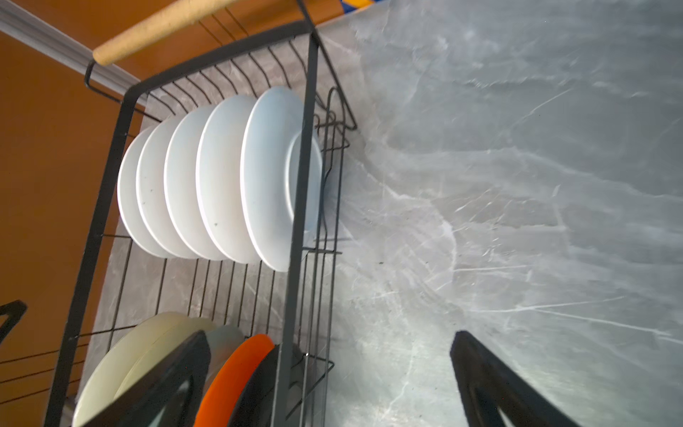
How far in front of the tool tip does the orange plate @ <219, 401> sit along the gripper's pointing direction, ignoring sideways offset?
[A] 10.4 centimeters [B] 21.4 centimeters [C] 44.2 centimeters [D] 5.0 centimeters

[D]

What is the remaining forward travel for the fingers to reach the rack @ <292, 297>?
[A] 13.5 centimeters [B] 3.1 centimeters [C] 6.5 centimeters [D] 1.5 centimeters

[C]

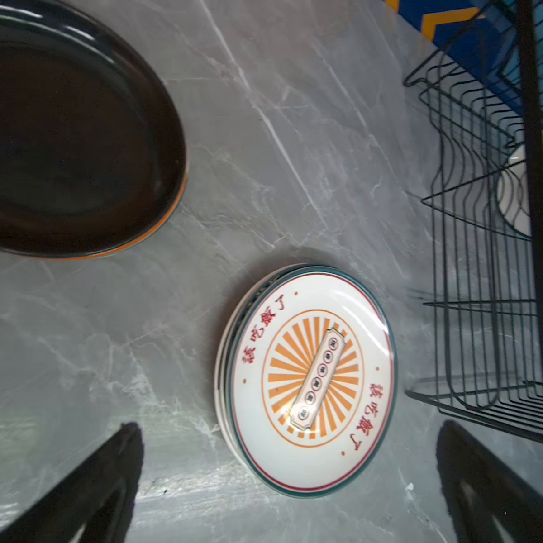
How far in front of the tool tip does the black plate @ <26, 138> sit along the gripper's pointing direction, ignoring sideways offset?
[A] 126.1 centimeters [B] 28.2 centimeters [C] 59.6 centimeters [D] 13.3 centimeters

[D]

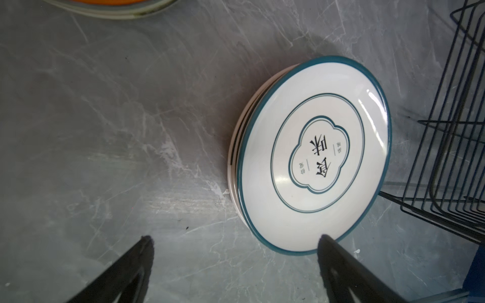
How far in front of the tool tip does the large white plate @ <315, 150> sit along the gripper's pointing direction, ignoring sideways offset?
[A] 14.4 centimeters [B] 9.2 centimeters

[B]

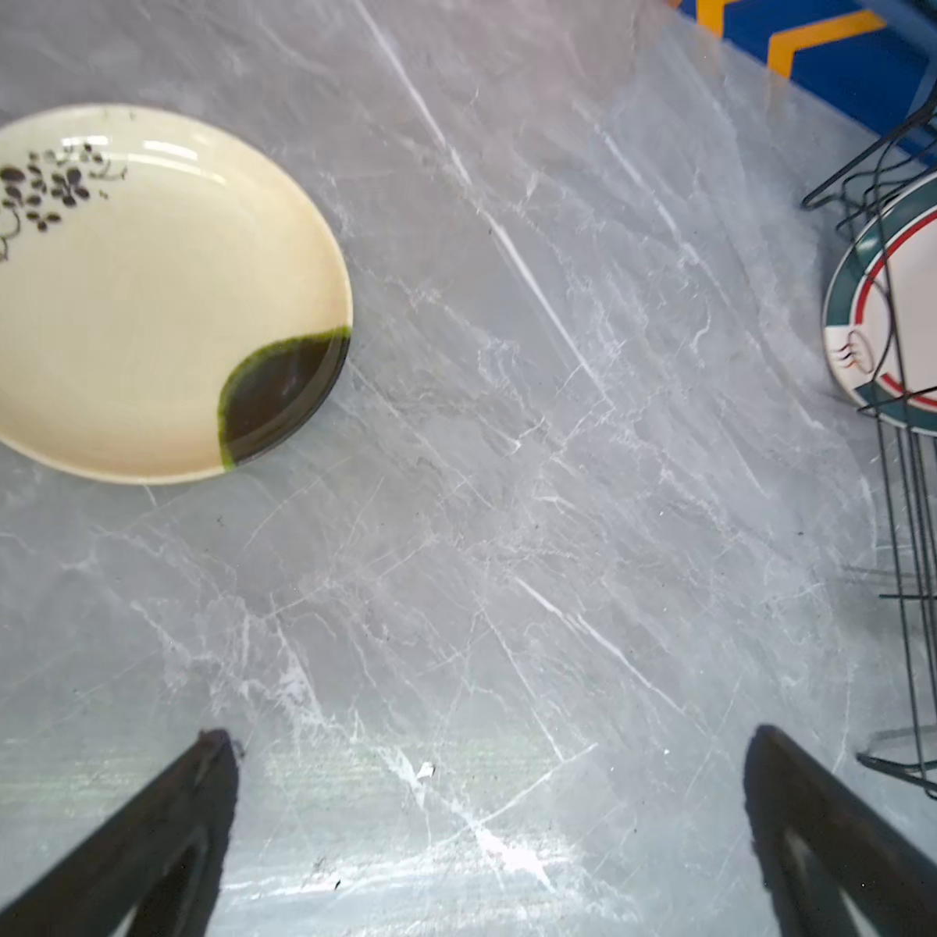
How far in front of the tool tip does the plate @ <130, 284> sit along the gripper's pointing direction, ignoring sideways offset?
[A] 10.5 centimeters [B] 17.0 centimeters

[B]

